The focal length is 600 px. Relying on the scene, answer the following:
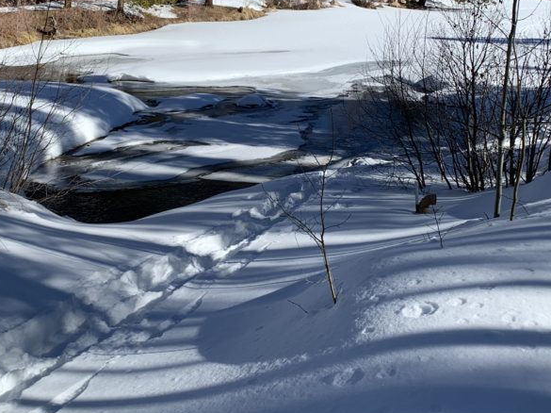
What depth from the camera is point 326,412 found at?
2063mm

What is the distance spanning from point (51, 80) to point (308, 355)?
277 inches

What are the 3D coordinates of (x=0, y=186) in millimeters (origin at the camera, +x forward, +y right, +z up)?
(5634, -2575, 194)

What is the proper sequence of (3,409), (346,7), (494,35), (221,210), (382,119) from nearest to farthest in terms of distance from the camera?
1. (3,409)
2. (221,210)
3. (382,119)
4. (494,35)
5. (346,7)

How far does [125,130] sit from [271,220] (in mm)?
5793

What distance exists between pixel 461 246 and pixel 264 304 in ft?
3.78

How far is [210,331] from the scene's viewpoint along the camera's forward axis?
3.26 m

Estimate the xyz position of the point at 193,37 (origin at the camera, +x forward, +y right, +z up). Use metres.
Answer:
(23.45, -3.24, 6.69)

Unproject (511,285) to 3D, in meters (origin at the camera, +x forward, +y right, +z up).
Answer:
(2.40, 0.93, -0.31)

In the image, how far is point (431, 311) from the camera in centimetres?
236

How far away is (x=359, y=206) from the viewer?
618 centimetres

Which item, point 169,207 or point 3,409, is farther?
point 169,207

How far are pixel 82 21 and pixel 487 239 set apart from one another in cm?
2448

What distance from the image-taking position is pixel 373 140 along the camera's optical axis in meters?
10.3

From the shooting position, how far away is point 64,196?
22.7 ft

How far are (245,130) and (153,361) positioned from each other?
8.08 meters

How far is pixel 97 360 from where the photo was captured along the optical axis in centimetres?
310

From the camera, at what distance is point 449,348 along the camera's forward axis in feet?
6.97

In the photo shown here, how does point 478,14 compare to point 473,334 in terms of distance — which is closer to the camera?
point 473,334

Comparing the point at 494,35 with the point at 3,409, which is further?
the point at 494,35

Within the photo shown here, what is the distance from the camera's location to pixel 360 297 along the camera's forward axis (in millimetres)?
2697

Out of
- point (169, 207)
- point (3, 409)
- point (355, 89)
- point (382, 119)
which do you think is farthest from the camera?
point (355, 89)

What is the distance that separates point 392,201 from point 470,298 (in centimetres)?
401
